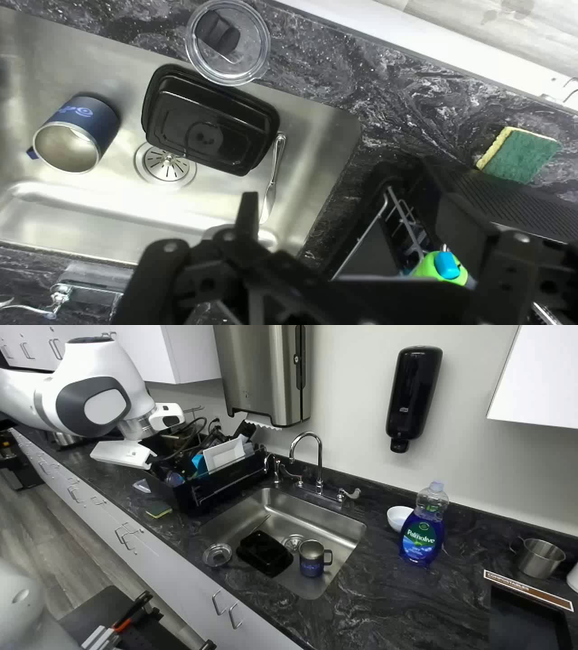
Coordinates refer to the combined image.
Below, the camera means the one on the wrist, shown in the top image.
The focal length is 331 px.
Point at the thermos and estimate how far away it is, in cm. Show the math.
Pixel: (83, 126)
Opposite edges: (54, 167), (99, 99)
Apparent size = sqrt((99 - 54)^2 + (167 - 99)^2) = 82 px
Real size: about 13.0 cm
Depth = focal length * real size / apparent size = 331 * 13.0 / 82 = 52.5 cm
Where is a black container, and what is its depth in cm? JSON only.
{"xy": [207, 124], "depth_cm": 54.0}
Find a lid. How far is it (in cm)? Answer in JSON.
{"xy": [229, 43], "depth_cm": 36.3}
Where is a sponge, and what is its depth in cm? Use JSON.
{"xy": [519, 156], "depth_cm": 48.0}
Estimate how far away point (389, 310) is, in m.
0.084
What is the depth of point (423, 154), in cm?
47.6
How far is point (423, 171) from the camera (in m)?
0.451
